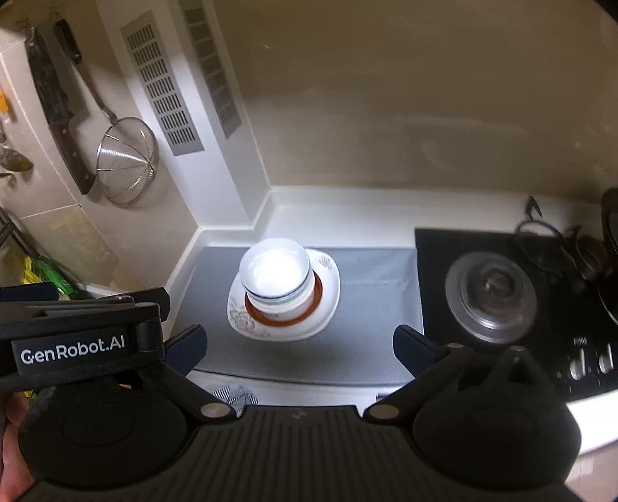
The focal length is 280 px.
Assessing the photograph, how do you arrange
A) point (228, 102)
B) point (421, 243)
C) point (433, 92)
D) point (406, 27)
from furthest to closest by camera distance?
point (421, 243) → point (228, 102) → point (433, 92) → point (406, 27)

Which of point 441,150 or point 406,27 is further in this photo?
point 441,150

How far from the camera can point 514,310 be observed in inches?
17.51

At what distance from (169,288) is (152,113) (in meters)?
0.375

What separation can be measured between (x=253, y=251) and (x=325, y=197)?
29.9 centimetres

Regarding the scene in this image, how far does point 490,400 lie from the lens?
54mm

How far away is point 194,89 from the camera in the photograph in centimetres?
42.0

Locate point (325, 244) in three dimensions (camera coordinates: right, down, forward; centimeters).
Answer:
(5.2, -3.6, 65.8)

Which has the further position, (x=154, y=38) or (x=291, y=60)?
(x=291, y=60)

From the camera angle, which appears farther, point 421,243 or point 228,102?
point 421,243

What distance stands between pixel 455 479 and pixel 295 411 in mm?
38

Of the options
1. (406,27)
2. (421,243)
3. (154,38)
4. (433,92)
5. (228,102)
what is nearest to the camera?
(154,38)

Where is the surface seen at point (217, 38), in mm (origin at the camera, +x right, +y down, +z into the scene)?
(-170, -446, 436)

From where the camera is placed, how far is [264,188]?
2.359ft

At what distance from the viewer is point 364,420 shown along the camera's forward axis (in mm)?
56

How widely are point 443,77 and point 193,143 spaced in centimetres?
51.1

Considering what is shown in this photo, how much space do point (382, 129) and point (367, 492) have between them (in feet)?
2.086

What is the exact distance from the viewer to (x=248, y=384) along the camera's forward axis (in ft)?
1.552

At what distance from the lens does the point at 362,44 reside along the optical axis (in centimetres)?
42.5

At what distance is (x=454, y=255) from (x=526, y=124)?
0.356 m

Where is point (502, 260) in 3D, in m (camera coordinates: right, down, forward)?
(0.416, 0.000, 0.499)

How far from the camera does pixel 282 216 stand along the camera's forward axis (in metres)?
0.750

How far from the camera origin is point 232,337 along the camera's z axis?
21.31 inches
